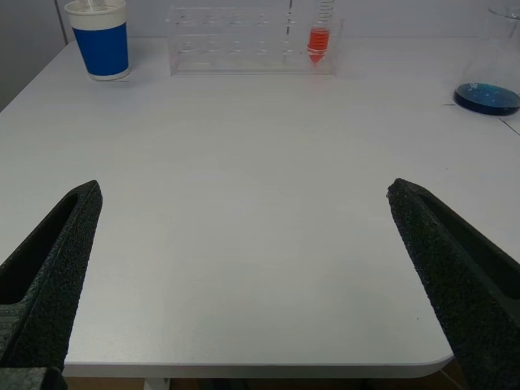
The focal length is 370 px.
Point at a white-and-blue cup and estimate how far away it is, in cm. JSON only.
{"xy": [98, 17], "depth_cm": 45.4}
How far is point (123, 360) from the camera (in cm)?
21.0
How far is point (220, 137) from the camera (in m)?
0.393
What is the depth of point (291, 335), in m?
0.221
